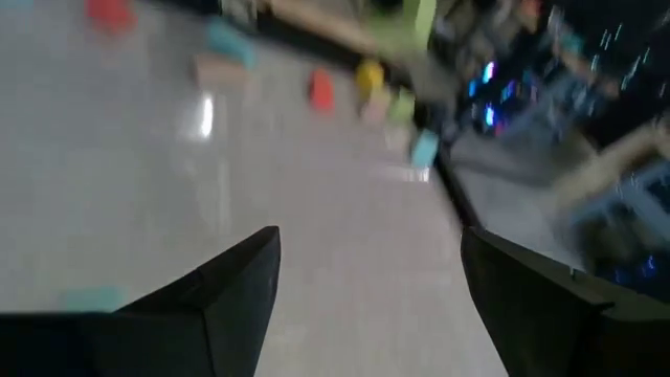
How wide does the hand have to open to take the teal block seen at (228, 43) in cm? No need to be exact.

Looks like 3cm.

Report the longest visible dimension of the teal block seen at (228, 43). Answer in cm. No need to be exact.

Estimated 7cm.

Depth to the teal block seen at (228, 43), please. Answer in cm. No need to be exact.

Estimated at 41cm.

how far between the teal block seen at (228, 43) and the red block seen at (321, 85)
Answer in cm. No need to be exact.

Best guess: 13cm.

